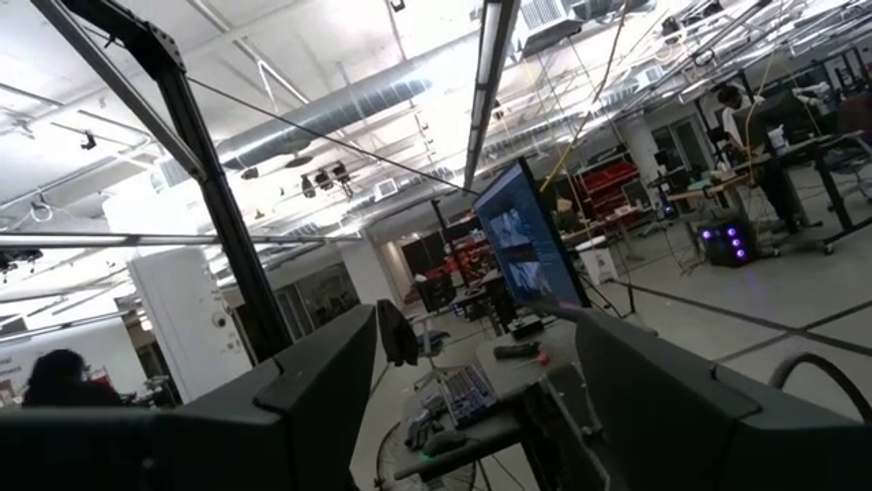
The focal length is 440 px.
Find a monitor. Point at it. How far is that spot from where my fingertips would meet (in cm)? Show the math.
Where the fingertips would meet: pixel (479, 323), depth ≈ 10.9 cm
Monitor: pixel (527, 247), depth ≈ 124.2 cm
Ahead = object depth − fingertip depth = 124.2 − 10.9 = 113.3 cm
Right of the fingertips ≈ 24.5 cm
Down from the fingertips ≈ -2.1 cm
Straight-line distance = √(ahead² + right² + down²) = √(113.3² + 24.5² + (-2.1)²) = 115.9 cm
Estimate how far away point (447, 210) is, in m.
5.71
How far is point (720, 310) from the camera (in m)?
3.81
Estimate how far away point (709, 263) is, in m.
5.16
